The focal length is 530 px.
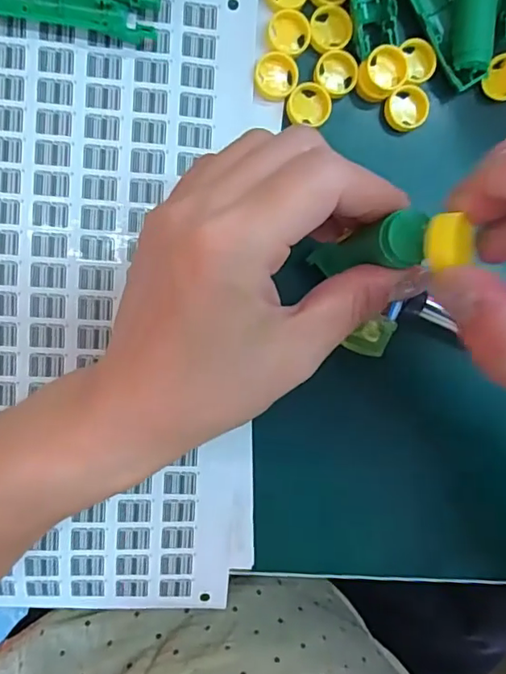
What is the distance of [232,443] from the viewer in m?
0.246

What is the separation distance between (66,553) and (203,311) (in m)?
0.154

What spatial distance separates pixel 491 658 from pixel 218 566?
1.001 feet

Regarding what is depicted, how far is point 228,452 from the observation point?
24.6cm

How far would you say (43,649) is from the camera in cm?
32.9

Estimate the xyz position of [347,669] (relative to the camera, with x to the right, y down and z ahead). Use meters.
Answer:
(0.059, 0.208, 0.335)

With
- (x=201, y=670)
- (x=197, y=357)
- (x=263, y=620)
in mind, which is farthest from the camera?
(x=263, y=620)

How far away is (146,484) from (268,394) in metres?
0.095

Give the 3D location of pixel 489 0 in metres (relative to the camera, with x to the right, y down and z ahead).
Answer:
(0.104, -0.149, 0.234)

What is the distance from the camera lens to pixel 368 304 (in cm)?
18.1

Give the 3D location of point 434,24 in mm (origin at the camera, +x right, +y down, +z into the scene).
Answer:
(85, -146, 247)

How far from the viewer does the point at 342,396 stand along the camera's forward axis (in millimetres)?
265

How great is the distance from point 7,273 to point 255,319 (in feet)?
0.410

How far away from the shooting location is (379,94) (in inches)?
9.52

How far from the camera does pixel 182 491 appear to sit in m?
0.243

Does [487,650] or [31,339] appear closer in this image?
[31,339]

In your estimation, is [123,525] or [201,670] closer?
[123,525]

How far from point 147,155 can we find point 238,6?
77 millimetres

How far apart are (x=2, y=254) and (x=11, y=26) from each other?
96mm

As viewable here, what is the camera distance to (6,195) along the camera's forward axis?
0.727 ft

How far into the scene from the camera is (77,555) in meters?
0.238

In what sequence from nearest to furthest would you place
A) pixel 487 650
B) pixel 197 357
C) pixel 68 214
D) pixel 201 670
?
pixel 197 357 < pixel 68 214 < pixel 201 670 < pixel 487 650
